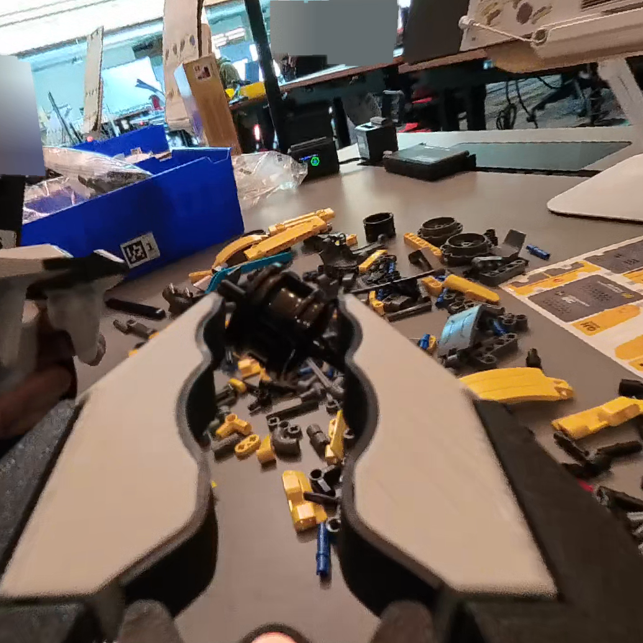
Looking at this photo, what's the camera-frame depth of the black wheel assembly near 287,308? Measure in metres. 0.135 m
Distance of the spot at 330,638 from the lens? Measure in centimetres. 17.1 cm
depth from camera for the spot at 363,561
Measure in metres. 0.072 m
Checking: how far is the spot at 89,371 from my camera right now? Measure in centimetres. 40.3 cm
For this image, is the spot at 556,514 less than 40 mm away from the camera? no
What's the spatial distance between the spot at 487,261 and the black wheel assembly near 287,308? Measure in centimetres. 28.2 cm
